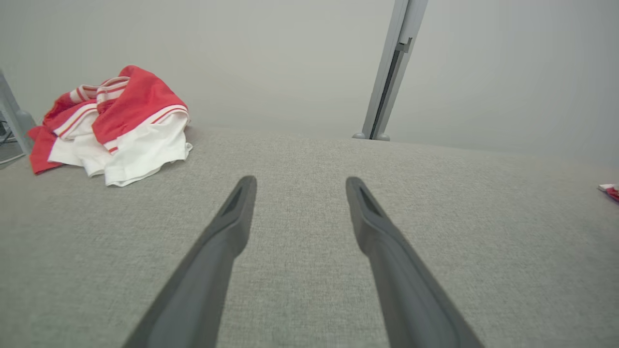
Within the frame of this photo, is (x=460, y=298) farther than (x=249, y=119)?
No

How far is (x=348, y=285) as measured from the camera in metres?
0.17

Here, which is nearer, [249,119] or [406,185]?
[406,185]

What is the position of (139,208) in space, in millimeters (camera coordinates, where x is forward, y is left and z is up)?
(217, 159, -40)

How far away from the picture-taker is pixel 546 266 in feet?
0.66

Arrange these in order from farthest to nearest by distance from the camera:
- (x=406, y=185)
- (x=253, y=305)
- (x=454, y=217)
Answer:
(x=406, y=185)
(x=454, y=217)
(x=253, y=305)

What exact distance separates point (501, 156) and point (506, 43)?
387mm

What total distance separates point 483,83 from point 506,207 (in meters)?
0.52

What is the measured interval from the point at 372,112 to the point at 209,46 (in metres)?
0.45

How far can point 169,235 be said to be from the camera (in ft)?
0.64

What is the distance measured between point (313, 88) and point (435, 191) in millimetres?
441

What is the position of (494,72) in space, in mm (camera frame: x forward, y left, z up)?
(613, -490, 249)

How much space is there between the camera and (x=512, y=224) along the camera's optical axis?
242 mm

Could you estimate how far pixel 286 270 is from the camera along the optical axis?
179 mm

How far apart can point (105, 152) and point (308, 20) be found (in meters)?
0.48

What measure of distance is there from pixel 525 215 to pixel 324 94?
0.49 metres

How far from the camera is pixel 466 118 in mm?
689

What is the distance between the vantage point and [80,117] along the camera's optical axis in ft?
0.93

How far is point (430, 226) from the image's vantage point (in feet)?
0.75

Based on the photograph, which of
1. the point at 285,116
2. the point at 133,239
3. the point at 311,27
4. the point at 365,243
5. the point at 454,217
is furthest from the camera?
the point at 285,116

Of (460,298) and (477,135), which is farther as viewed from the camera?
(477,135)

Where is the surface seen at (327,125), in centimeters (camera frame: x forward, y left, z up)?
(68.4, -5.3, 11.7)

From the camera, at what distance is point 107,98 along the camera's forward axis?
0.29 metres
